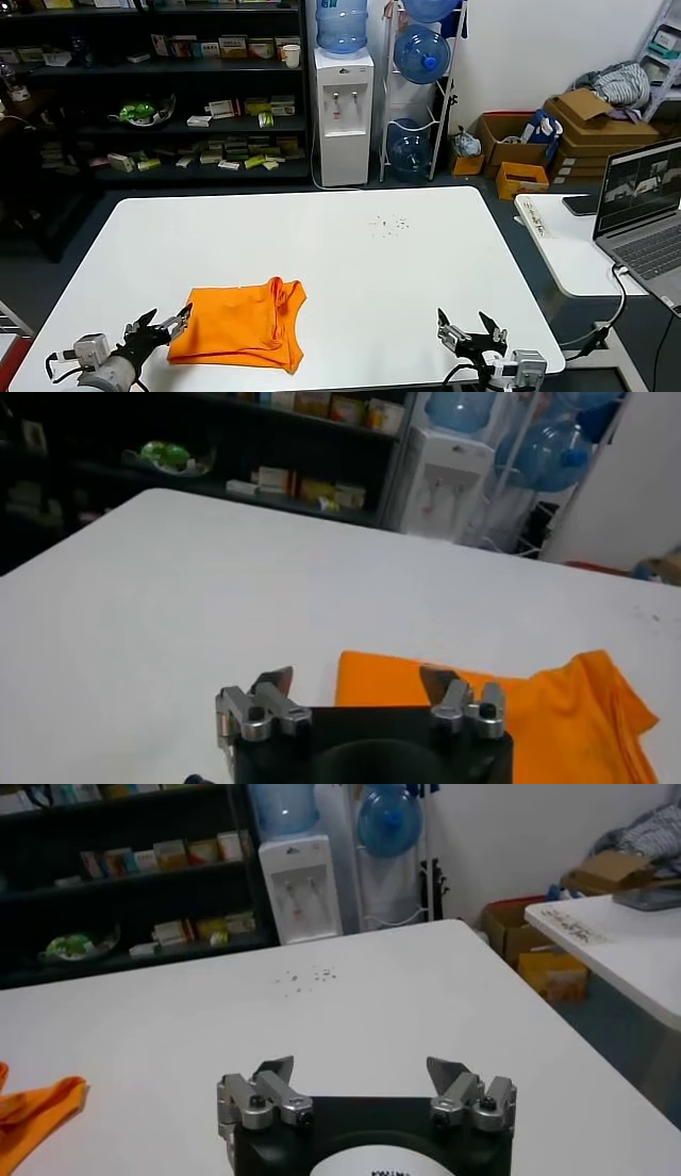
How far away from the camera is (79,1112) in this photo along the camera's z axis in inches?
15.64

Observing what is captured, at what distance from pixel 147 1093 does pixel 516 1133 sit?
39.5cm

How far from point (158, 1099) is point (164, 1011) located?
21.0 centimetres

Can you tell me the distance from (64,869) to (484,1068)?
2.230m

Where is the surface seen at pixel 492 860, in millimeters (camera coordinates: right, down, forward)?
(813, -667, 1911)

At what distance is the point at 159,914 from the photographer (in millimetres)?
1894

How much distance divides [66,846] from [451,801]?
195.3cm

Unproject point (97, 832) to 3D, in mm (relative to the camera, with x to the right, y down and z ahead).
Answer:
(-1227, -737, 1712)

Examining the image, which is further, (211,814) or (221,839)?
(211,814)

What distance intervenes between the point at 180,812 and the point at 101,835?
1.374 ft

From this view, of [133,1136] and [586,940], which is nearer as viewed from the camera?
[133,1136]

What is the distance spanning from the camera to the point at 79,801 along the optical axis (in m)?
1.471

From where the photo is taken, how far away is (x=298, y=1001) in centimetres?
53.6

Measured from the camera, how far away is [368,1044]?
42.6cm

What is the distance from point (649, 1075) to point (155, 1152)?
2.302ft

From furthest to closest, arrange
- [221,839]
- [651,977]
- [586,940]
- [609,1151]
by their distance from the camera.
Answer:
[221,839] > [586,940] > [651,977] > [609,1151]

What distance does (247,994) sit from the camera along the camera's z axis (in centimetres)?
57.6

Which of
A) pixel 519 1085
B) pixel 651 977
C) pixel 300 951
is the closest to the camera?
pixel 519 1085

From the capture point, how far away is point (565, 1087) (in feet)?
1.080

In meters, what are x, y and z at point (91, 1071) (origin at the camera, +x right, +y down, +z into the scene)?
(-0.336, 0.120, 0.457)

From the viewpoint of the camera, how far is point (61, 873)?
1788mm

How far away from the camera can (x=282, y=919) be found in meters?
1.598

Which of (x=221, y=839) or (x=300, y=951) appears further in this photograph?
(x=221, y=839)
